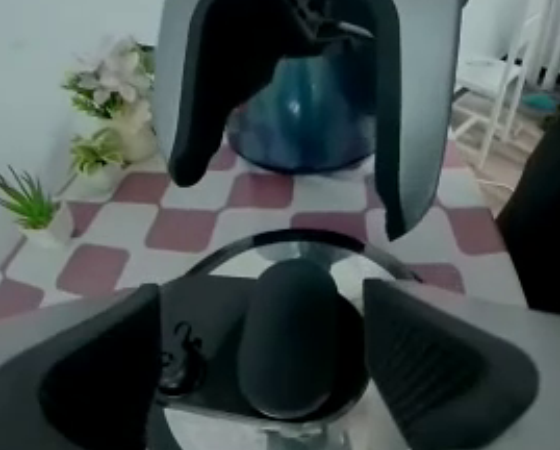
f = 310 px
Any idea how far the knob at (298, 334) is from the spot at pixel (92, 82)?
Taking depth into account, the knob at (298, 334) and the spot at pixel (92, 82) are 390 mm apart.

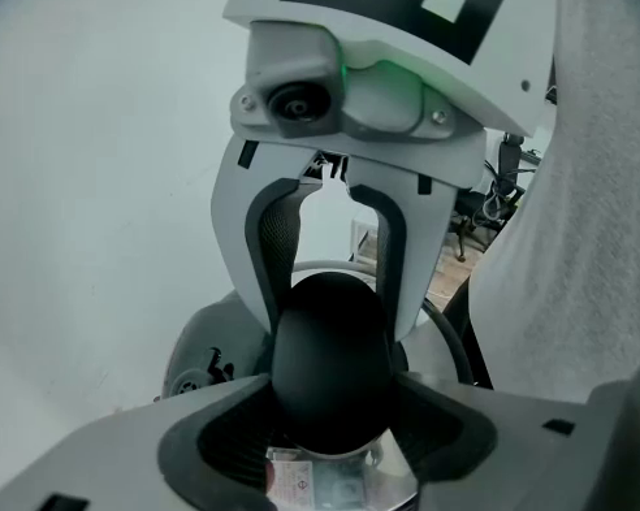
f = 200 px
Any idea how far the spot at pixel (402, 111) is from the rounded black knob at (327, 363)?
Taking depth into account, the spot at pixel (402, 111) and the rounded black knob at (327, 363) are 112 mm apart.

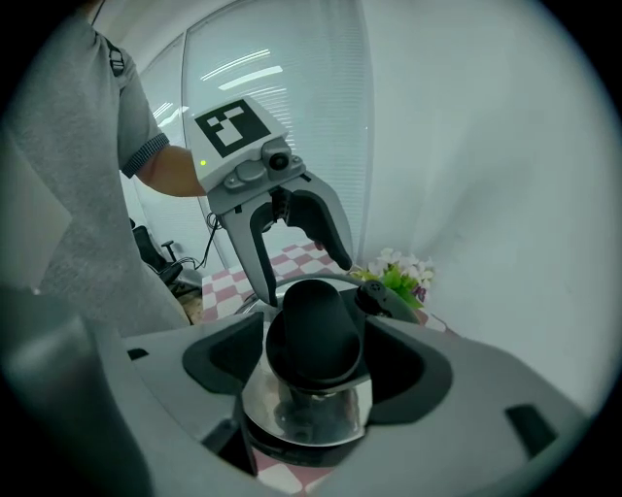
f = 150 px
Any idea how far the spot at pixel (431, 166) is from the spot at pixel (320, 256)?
Taking depth into account, the spot at pixel (431, 166) and the spot at pixel (320, 256) are 646 mm apart.

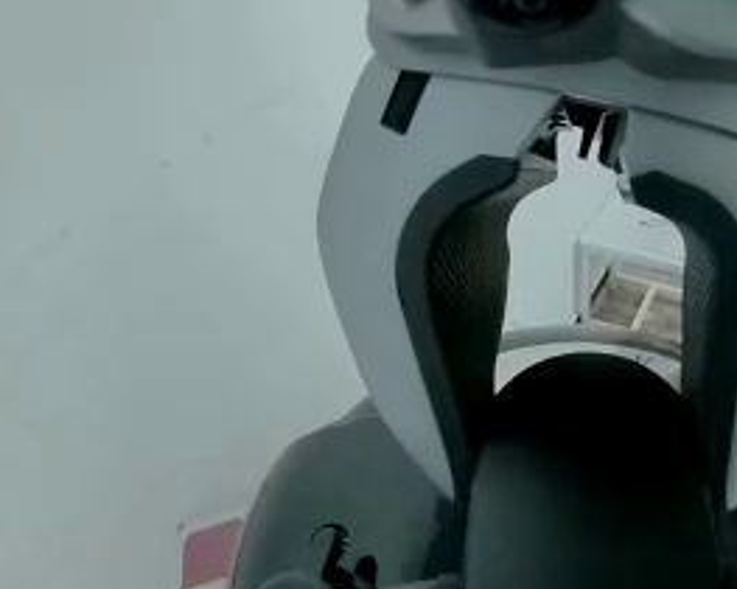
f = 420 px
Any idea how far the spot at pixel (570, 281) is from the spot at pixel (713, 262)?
Taking depth into account, the spot at pixel (570, 281) and the spot at pixel (713, 262) are 1358 mm apart.

